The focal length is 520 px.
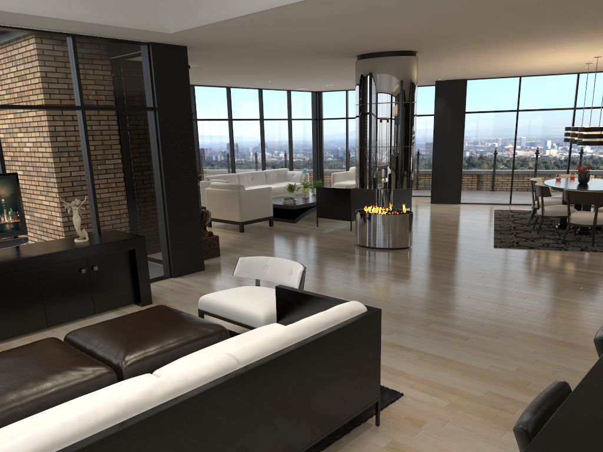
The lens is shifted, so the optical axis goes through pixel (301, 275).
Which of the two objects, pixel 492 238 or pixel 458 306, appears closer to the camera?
pixel 458 306

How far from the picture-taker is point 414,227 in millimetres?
9406

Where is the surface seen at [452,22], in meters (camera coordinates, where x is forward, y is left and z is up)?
(5.16, -1.50, 2.52)

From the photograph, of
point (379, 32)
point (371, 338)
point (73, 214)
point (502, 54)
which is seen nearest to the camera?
point (371, 338)

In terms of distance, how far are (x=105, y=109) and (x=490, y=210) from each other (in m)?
8.16

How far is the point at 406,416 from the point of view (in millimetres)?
3245

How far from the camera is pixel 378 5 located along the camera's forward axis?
4.36 meters

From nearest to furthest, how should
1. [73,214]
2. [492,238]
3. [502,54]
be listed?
1. [73,214]
2. [502,54]
3. [492,238]

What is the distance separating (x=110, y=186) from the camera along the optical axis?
581 cm

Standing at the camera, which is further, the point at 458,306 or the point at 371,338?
the point at 458,306

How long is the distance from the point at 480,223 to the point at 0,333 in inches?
311

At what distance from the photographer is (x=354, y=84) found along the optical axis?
11940 mm

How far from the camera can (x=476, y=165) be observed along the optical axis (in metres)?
11.8

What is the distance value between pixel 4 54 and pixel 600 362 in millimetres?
5443

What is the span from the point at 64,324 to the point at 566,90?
419 inches

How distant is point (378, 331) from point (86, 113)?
422 centimetres

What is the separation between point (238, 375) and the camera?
2.19 metres

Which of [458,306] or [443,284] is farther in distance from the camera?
[443,284]

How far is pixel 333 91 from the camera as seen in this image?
537 inches

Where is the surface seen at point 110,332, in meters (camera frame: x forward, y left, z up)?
(3.45, 1.27, -0.38)

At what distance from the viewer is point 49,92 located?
17.0 feet

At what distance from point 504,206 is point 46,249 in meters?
9.66

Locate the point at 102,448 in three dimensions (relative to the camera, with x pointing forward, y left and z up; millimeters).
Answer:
(1767, 678, -588)
